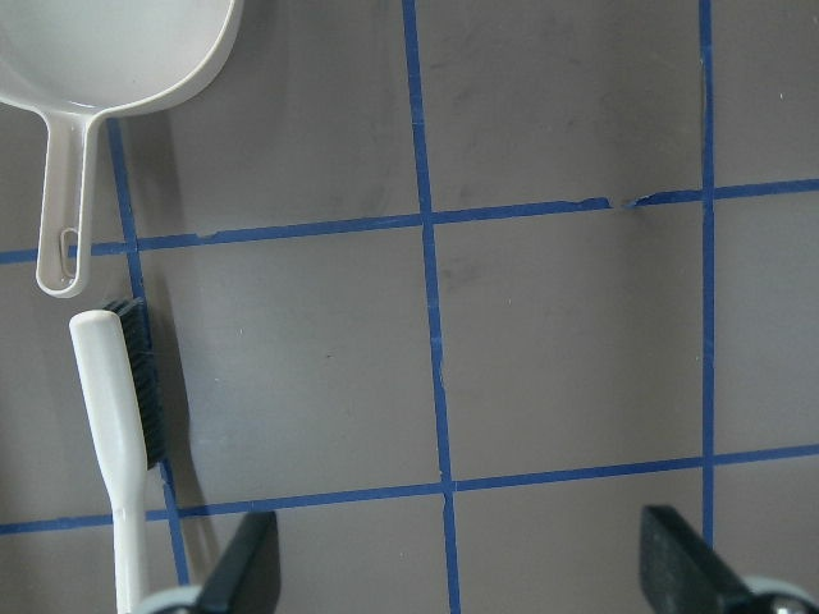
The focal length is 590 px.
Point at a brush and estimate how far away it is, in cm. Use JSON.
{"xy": [109, 335], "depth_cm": 43.9}
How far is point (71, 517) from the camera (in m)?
0.522
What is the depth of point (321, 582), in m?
0.540
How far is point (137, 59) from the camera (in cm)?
46.4
